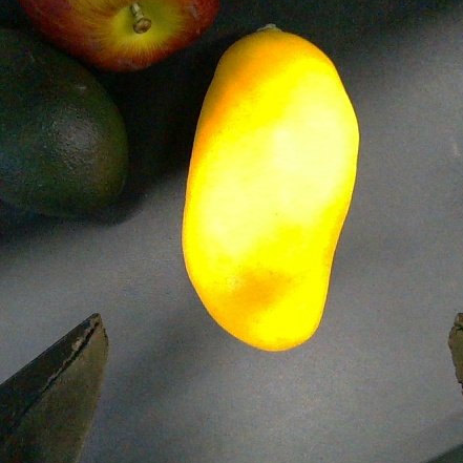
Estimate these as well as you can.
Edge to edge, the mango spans 59 millimetres.
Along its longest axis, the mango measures 112 millimetres.
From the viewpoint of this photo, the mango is 135 millimetres away.
